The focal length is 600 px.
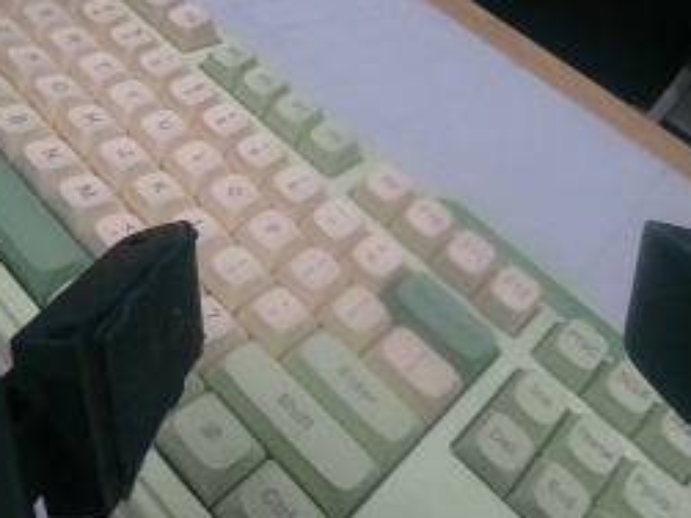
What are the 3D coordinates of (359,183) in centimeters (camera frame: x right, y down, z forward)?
(0.5, -2.7, 21.3)

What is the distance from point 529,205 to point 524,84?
4.87 inches

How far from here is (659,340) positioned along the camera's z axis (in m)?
0.090

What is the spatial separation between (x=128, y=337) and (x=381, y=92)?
0.275 meters

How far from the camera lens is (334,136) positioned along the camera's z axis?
22.1cm

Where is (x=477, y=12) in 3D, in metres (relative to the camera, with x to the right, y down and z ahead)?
(0.108, -0.201, 0.476)

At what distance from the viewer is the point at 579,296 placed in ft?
0.699

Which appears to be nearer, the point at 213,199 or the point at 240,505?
the point at 240,505

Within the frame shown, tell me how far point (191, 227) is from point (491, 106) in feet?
0.950

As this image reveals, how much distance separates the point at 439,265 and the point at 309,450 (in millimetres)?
79

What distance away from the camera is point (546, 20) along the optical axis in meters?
1.601

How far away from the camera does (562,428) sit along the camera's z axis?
0.172 metres

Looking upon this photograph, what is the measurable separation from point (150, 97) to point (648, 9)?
5.112 feet

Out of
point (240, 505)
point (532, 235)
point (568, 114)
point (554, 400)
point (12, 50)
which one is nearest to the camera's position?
point (240, 505)

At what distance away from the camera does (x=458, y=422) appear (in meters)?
0.170

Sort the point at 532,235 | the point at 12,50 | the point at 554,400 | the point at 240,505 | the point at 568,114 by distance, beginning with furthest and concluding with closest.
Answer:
the point at 568,114, the point at 532,235, the point at 12,50, the point at 554,400, the point at 240,505

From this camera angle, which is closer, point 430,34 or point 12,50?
point 12,50

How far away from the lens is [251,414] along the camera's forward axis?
15.3 cm

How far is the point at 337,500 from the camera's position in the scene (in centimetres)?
14.4

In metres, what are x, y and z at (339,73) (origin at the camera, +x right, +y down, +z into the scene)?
(-0.003, -0.102, 0.325)

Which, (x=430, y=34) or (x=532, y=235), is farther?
(x=430, y=34)

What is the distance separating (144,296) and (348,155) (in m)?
0.152

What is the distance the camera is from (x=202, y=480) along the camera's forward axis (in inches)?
5.56
